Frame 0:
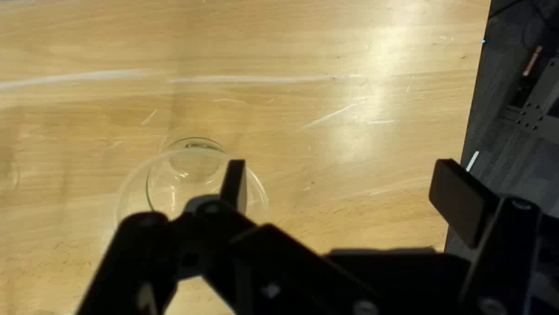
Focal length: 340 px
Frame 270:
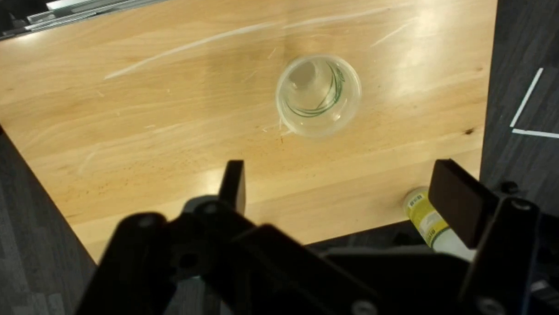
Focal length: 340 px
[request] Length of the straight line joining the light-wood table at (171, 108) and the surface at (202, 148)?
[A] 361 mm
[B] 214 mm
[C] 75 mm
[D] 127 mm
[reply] C
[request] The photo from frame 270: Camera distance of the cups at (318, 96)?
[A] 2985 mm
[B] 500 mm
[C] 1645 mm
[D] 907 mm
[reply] B
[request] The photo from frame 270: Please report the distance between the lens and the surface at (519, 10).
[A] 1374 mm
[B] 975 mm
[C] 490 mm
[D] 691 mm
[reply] A
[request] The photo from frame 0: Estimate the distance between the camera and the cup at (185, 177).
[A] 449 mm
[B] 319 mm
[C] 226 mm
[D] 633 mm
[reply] B
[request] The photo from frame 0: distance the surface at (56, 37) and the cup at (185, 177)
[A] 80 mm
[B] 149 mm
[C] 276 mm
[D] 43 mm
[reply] B
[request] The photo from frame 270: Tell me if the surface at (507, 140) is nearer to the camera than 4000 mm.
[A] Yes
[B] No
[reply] A
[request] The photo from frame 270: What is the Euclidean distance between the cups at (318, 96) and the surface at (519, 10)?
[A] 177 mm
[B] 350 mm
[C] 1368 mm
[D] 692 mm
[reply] C
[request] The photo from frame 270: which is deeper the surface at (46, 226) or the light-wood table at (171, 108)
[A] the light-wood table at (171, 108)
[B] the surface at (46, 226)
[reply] B
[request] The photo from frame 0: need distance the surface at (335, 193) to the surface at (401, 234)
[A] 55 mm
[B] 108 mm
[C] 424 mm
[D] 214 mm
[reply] B
